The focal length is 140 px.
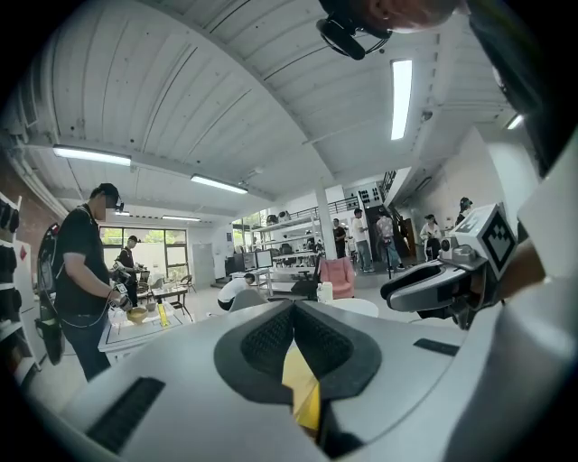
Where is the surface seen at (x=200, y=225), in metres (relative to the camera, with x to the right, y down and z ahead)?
(-3.718, -0.288, 4.960)

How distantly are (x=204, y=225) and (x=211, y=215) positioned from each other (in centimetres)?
121.5

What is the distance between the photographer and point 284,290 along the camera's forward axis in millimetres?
3556

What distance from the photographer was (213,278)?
5083mm

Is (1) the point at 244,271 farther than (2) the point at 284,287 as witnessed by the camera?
No

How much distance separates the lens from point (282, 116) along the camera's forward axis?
1.339 m

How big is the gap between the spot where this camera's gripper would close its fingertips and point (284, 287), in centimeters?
392.6

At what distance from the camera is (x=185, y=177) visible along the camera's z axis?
203.6 centimetres

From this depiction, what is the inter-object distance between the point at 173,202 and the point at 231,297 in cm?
330.5

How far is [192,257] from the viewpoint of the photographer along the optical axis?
4.584 metres

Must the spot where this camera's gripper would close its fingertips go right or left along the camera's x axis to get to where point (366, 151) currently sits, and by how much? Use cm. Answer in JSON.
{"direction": "right", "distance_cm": 152.0}

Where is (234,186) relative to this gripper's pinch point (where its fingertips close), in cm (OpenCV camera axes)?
(-113.2, -96.0, 239.5)

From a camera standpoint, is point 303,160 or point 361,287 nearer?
point 303,160

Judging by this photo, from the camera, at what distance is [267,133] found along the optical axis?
1.779 metres

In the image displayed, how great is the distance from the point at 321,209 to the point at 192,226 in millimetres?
4883

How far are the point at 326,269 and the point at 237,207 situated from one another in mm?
3701

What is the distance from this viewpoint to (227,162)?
2.262 metres

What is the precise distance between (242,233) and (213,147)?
3857 millimetres

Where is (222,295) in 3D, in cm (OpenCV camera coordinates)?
(-118.5, 109.6, 209.0)

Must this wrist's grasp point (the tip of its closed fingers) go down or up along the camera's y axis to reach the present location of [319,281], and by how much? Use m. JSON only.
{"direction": "down", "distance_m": 0.849}

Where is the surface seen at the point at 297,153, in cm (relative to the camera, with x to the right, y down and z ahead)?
(11.4, -145.8, 233.0)

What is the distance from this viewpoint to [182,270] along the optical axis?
14.431ft

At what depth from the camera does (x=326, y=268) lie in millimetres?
2797

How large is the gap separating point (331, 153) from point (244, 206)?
3.360 meters

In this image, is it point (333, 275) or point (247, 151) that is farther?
point (333, 275)

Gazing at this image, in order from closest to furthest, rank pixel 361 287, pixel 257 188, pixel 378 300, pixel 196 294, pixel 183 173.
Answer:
pixel 183 173 < pixel 378 300 < pixel 361 287 < pixel 257 188 < pixel 196 294

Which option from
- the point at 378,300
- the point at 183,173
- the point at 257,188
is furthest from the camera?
the point at 257,188
